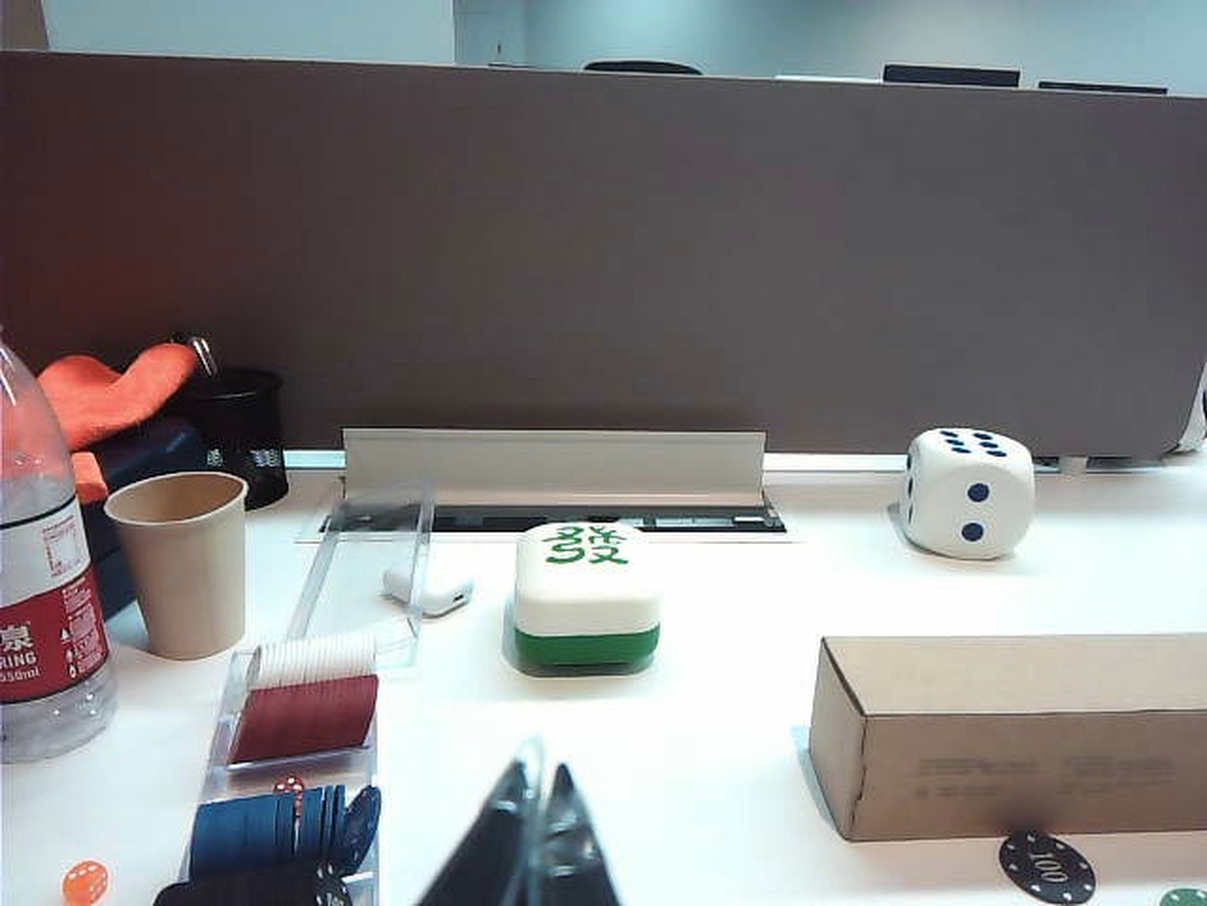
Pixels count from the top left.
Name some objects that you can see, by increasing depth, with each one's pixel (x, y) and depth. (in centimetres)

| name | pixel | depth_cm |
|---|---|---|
| poker chip | [357, 833] | 33.9 |
| poker chip | [1045, 867] | 37.1 |
| brown cardboard box | [996, 735] | 37.2 |
| poker chip | [319, 716] | 40.6 |
| plastic bottle | [57, 684] | 40.9 |
| paper cup | [181, 535] | 46.6 |
| white earbud | [440, 595] | 54.9 |
| orange cloth | [91, 401] | 61.2 |
| white dice | [968, 493] | 63.2 |
| clear plastic tray | [366, 535] | 65.5 |
| black mesh pen holder | [234, 412] | 67.4 |

